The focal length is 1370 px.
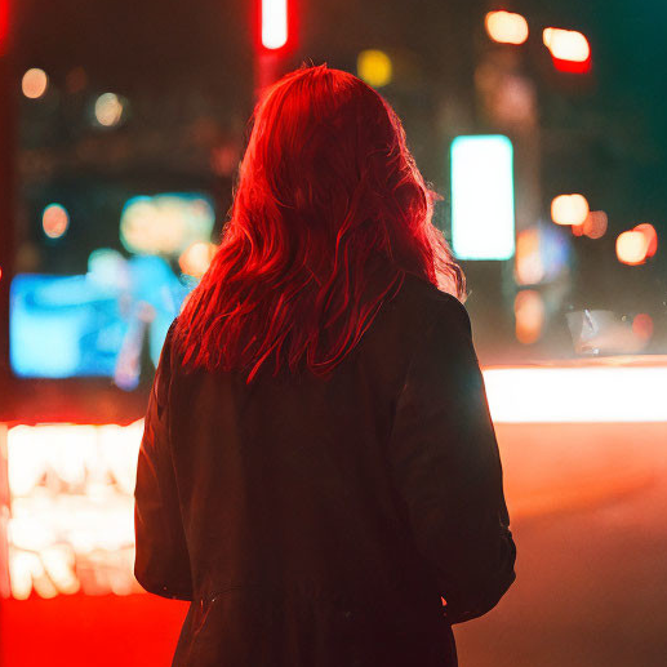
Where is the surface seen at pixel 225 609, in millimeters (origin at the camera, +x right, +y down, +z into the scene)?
(-172, 436, 2177)

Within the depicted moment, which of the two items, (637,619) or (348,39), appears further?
(348,39)

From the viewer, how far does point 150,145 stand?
34.1 m

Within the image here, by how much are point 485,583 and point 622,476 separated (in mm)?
11145

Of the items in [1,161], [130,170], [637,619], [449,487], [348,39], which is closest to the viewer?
[449,487]

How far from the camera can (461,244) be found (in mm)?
9373

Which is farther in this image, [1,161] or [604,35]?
[604,35]

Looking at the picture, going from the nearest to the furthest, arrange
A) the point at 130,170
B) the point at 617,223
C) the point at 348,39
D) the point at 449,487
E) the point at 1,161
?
the point at 449,487 → the point at 1,161 → the point at 617,223 → the point at 348,39 → the point at 130,170

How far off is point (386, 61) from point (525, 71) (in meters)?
7.34

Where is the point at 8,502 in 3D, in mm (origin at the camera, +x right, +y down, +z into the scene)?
(-1128, 586, 4756)

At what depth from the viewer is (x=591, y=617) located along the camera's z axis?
7765 millimetres

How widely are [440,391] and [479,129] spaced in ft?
42.2

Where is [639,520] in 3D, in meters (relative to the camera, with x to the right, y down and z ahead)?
(2.50, 1.53, 11.26)

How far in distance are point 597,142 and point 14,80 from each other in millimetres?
13534

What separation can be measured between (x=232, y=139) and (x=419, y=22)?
11084mm

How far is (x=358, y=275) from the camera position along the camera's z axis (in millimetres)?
2186

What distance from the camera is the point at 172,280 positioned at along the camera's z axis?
22948mm

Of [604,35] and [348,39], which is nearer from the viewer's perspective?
[604,35]

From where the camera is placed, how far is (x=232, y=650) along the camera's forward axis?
2.16m

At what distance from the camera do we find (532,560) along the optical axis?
9.69 m

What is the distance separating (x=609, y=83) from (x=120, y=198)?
2131 cm

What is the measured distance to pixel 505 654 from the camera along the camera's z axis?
6.87 meters

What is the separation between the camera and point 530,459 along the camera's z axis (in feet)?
49.2
